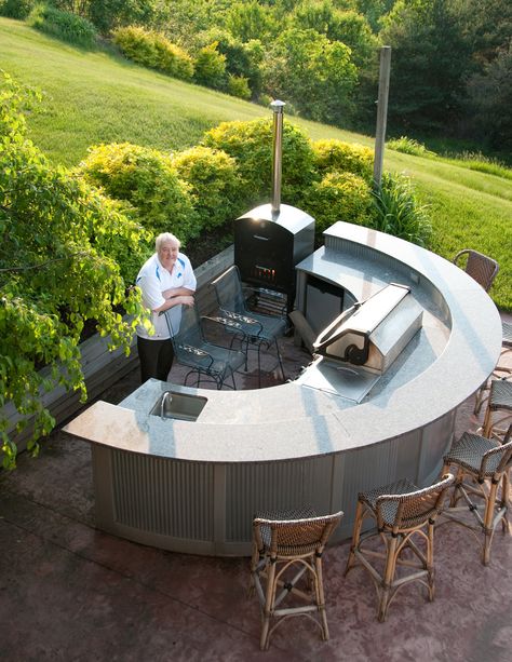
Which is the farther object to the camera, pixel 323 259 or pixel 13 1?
pixel 13 1

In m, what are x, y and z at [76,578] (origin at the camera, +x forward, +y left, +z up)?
(6.04, 1.36, -1.87)

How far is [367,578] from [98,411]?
8.00 feet

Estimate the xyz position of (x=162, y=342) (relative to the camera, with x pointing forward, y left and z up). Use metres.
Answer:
(7.82, 0.92, -0.12)

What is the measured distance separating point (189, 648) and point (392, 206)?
7.72 metres

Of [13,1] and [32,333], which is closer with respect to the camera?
[32,333]

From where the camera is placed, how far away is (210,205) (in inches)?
419

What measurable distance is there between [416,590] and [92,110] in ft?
37.3

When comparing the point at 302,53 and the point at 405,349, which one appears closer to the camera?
the point at 405,349

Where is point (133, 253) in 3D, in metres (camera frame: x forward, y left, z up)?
(8.88, 1.37, 0.87)

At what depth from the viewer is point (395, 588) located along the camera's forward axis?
19.4 ft

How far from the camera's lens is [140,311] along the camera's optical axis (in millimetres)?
5227

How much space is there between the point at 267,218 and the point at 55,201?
4492 mm

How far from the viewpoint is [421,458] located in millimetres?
6660

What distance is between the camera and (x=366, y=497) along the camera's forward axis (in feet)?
19.0

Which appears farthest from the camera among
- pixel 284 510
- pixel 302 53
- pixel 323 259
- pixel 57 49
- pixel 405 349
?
pixel 302 53

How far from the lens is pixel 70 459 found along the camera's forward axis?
289 inches

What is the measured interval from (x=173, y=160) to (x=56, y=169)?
588cm

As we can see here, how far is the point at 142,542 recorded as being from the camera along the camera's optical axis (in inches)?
250

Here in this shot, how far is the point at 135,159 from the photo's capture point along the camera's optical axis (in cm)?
980

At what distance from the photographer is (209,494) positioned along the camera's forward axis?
5.99 metres

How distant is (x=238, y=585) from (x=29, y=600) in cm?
153

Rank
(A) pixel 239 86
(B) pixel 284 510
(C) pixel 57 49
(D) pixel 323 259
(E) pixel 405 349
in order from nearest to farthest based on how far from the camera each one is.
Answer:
(B) pixel 284 510 < (E) pixel 405 349 < (D) pixel 323 259 < (C) pixel 57 49 < (A) pixel 239 86
